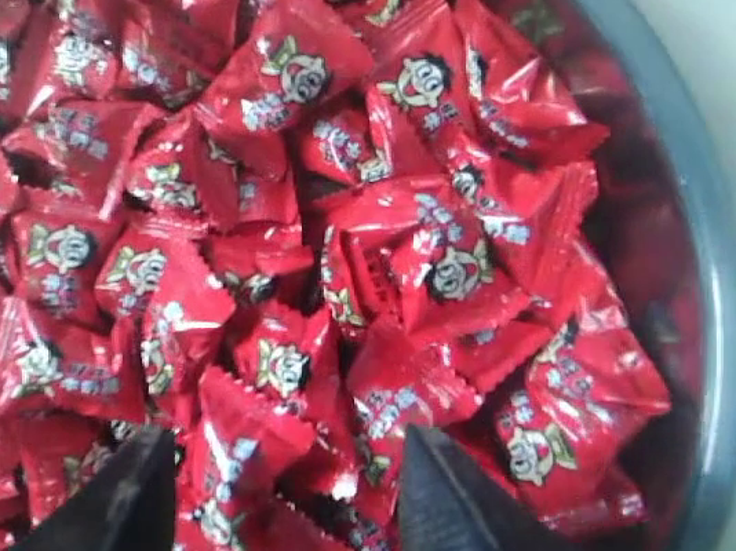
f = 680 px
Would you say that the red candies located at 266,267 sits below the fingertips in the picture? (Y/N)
N
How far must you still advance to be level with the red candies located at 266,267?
~56 millimeters
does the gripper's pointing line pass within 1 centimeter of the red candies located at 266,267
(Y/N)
N
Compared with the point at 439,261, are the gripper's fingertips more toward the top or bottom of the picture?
bottom
